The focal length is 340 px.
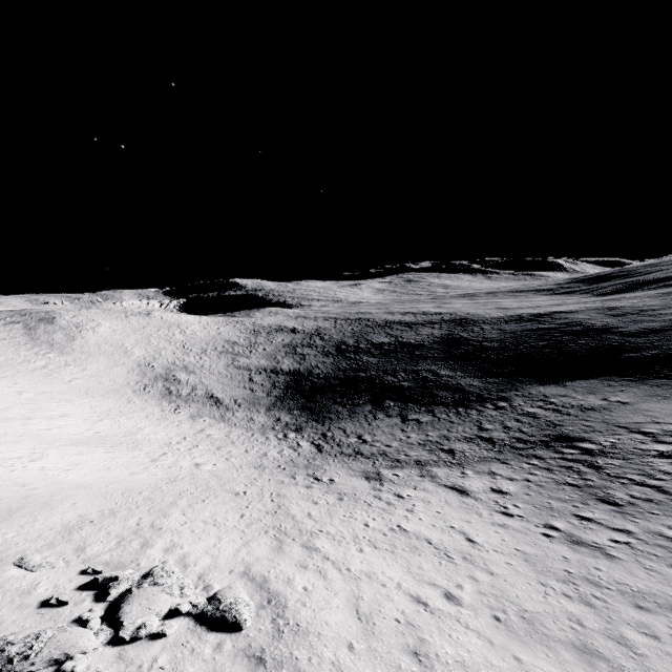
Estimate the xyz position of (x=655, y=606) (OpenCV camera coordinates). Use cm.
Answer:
(880, 744, 925)

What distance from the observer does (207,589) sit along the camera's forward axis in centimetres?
1071

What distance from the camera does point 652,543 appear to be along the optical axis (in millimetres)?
12094

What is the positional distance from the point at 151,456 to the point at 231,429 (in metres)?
12.8

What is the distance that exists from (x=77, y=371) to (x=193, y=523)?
4427cm

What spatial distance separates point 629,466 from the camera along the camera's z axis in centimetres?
1862

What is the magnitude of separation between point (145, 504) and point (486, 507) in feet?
58.2

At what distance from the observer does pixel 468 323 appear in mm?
76062

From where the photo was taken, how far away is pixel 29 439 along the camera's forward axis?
24.0m

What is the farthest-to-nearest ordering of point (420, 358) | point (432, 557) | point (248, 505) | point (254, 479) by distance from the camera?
point (420, 358) → point (254, 479) → point (248, 505) → point (432, 557)

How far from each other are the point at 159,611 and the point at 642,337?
56805 millimetres

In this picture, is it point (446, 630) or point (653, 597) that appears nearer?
point (446, 630)

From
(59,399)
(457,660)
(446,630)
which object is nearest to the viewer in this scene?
(457,660)

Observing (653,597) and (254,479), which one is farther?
(254,479)

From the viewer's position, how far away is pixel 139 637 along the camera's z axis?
836cm

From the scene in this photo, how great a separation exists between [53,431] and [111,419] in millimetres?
9169

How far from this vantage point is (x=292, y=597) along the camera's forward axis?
34.0 ft

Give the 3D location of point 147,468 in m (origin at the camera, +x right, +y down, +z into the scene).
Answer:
(-13.51, 9.52, 24.08)

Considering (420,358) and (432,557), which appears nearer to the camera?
(432,557)

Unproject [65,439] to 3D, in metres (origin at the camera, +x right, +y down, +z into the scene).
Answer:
(-21.05, 8.05, 26.16)

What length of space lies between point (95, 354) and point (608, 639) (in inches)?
2583

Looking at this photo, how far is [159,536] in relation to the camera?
14.6m

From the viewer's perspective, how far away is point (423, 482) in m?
21.3
